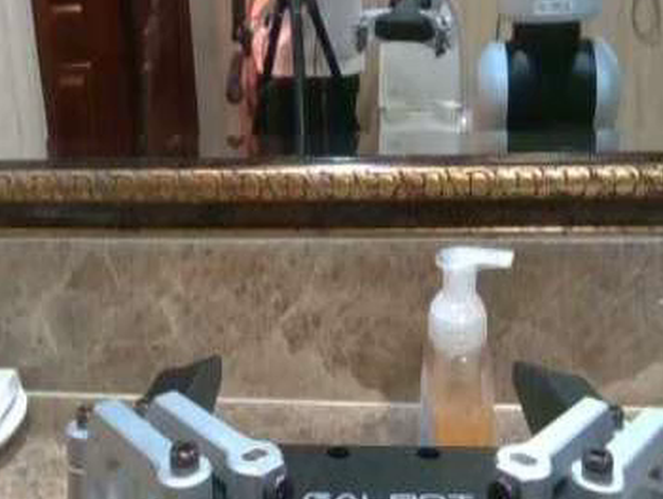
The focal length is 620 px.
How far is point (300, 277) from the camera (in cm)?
58.4
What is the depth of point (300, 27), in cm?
168.3
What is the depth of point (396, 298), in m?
0.58
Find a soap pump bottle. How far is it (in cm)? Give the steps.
Location: (457, 372)
Edges: (426, 344), (488, 350)
Size in pixels = √((488 − 426)² + (350 − 344)²) = 62 px
Real size ≈ 4.6 cm
Depth = focal length × real size ÷ size in pixels = 620 × 4.6 ÷ 62 = 46.0 cm
